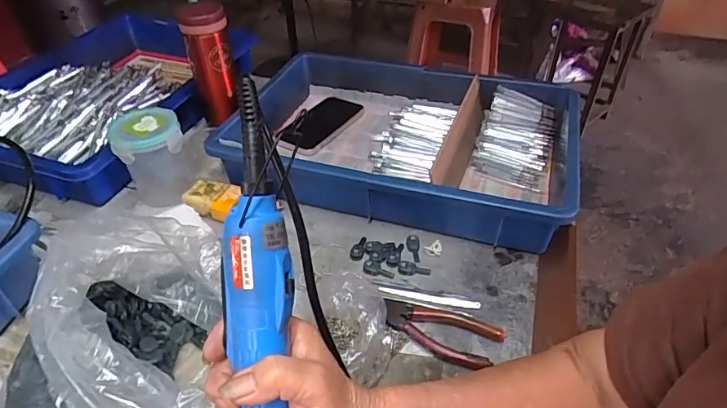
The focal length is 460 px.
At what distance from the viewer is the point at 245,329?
0.267m

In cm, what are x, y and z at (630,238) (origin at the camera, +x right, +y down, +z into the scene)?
(73.8, 9.6, 128.1)

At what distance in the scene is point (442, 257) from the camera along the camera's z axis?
1.682 ft

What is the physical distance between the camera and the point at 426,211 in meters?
0.509

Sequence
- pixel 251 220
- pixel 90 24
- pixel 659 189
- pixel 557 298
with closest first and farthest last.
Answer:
pixel 251 220
pixel 557 298
pixel 659 189
pixel 90 24

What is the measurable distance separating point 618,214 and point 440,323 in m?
1.108

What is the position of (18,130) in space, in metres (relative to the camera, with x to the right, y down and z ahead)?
(-0.446, -0.094, 0.598)

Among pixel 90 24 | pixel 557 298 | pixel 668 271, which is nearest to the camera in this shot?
pixel 557 298

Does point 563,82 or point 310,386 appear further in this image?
point 563,82

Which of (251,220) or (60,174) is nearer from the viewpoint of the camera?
(251,220)

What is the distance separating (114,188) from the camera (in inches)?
22.56

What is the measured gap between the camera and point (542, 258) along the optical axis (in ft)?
1.626

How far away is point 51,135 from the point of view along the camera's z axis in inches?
22.85

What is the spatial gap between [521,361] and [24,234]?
45.5cm

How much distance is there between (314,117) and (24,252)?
44.3cm

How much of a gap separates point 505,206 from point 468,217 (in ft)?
0.146

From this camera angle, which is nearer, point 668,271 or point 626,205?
point 668,271

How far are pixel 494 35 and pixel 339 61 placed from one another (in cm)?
102.2

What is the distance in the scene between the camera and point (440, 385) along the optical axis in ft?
1.037

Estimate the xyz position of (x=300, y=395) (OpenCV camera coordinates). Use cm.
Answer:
(-3.6, 10.7, 26.0)

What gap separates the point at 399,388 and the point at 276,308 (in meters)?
0.105

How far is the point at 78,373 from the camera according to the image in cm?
34.1

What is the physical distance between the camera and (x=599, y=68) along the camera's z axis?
1359mm
